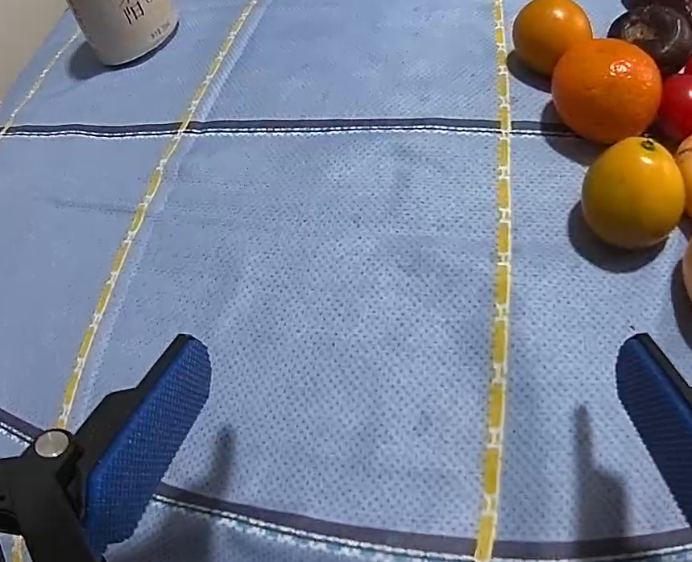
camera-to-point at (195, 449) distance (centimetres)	15.5
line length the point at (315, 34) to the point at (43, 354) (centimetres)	21.4
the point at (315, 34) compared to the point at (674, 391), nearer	point at (674, 391)
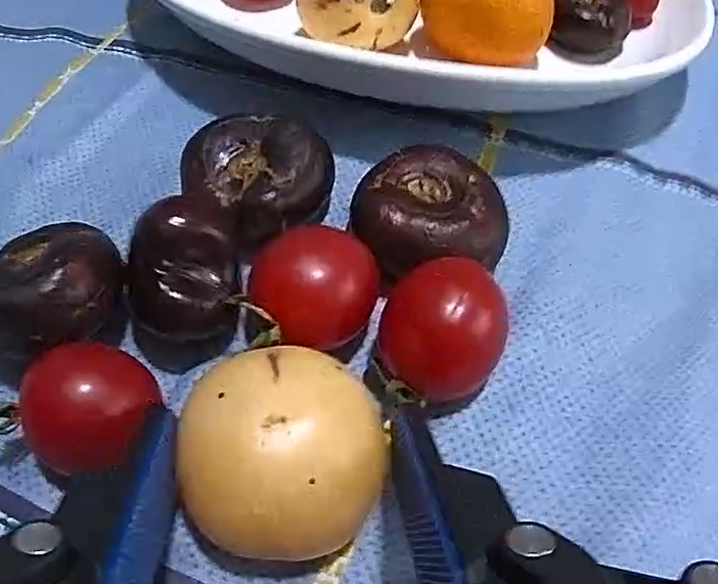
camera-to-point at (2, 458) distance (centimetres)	12.6
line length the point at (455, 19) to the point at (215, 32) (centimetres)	7.9
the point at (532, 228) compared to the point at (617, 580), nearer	point at (617, 580)
